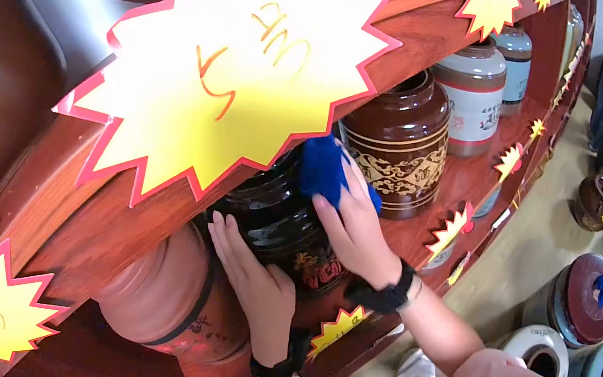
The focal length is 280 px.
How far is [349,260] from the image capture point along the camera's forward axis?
287mm

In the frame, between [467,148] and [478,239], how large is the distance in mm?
642

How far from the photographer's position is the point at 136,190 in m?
0.10

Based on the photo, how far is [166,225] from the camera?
0.13 meters

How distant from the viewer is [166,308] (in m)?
0.26

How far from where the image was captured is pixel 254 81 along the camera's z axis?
0.11 metres

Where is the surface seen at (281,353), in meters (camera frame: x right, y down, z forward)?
(-0.023, 0.205, 0.310)

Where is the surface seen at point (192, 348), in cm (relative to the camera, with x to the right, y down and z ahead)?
(-14.2, 20.7, 30.5)

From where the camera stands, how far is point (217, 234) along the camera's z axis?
309mm

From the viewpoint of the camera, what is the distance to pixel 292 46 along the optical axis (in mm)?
106

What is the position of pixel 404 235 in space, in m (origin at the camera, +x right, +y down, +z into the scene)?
(0.199, 0.087, 0.513)

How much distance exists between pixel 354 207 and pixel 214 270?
18.3 centimetres

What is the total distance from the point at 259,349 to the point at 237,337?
0.09 m

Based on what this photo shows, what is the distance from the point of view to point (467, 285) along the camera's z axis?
50.61 inches

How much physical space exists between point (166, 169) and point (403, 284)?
0.28 metres

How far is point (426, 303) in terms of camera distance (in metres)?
0.29

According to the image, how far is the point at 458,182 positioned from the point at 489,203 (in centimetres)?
52.8
